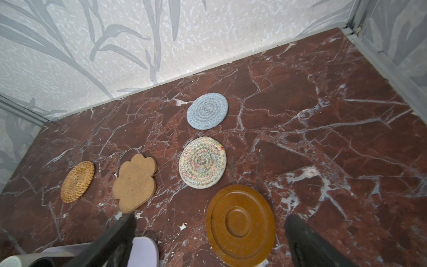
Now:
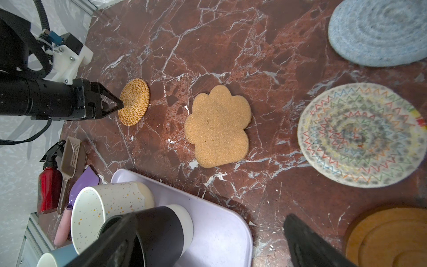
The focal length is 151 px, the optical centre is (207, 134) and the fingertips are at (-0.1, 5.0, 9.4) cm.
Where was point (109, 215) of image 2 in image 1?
out of view
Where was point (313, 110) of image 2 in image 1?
[184, 154]
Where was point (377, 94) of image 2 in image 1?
[206, 140]
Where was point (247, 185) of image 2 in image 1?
[155, 214]
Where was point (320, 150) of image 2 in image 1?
[189, 174]
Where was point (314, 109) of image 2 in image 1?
[184, 153]
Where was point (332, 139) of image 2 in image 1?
[193, 166]
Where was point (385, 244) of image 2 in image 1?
[220, 212]
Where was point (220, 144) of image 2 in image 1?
[137, 191]
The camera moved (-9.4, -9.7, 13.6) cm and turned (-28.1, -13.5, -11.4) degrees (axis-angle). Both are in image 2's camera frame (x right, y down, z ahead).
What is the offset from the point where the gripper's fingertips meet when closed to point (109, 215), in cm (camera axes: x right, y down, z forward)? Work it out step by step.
In image 1: out of view, so can't triangulate
Depth ≈ 20.0 cm
Right of the camera ≈ -13.0 cm
Down from the camera ≈ 10.1 cm
Offset = (right, down, depth) - fingertips = (-13.0, 10.1, 20.0) - (-0.1, 5.0, 9.4) = (-12.9, 5.1, 10.6) cm
Would closing now pinch that exact spot? no
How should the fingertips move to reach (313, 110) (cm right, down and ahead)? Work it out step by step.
In image 1: (184, 154)
Lens distortion: small
Corrected for the turn = (184, 154) rotated by (28.1, 13.5, 11.4) degrees = (224, 76)
Disparity in x = 224 - 313 = -89 px
Pixels from centre = 224 - 207 = 17 px
Depth = (focal length * move right - pixels from centre * move ahead) / disparity = (151 * (-9.4) - 17 * 13.6) / (-89) = (-1419.4 - 231.2) / (-89) = -1650.6 / (-89) = 18.5 cm
Right of the camera = (x - centre x) * depth / focal length = (313 - 207) * 18.5 / 151 = 13.0 cm
Down from the camera = (y - centre y) * depth / focal length = (110 - 134) * 18.5 / 151 = -2.9 cm
Offset = (right, down, depth) - fingertips = (13.0, -2.9, 18.5) - (-0.1, 5.0, 9.4) = (13.1, -7.9, 9.1) cm
Would closing now pinch that exact spot? no
